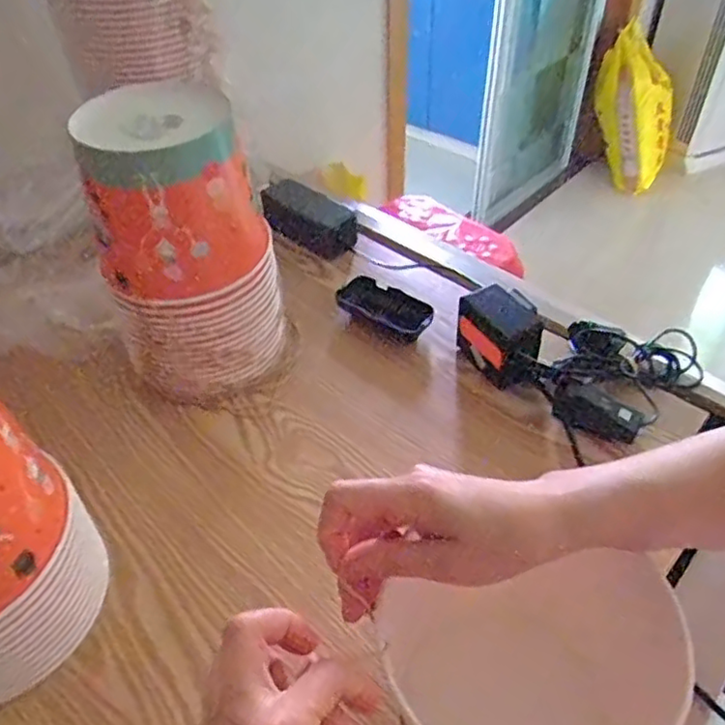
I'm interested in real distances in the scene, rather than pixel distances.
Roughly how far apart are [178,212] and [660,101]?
197.3 centimetres

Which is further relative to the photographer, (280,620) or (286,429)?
(286,429)

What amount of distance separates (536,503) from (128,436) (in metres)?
0.419

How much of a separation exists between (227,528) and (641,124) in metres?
1.970

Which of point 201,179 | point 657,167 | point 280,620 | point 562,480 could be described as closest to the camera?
point 280,620

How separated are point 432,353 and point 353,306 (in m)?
0.103

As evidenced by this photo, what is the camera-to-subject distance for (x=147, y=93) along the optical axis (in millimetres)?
549

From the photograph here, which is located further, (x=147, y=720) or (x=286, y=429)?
(x=286, y=429)

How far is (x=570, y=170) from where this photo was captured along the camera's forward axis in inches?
99.41

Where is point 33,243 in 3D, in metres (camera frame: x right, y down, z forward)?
(-0.397, -0.144, 0.781)

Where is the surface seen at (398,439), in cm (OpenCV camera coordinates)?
(3.4, 7.1, 60.1)

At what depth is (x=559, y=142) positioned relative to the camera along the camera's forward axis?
7.658ft

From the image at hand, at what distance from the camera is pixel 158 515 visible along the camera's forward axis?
21.56 inches

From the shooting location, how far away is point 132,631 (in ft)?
1.561

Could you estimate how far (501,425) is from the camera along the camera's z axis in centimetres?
60.8

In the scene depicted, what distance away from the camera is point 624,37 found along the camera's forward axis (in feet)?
6.498

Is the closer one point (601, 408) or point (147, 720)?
point (147, 720)

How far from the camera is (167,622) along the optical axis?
480 millimetres

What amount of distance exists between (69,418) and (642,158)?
2042 mm

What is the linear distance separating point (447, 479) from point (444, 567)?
4.3 cm

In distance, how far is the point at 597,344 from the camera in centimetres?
61.5

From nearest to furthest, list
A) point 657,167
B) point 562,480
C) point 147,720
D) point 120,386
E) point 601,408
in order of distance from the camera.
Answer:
1. point 562,480
2. point 147,720
3. point 601,408
4. point 120,386
5. point 657,167

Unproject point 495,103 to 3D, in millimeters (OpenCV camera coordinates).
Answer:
(413, -804, 2015)
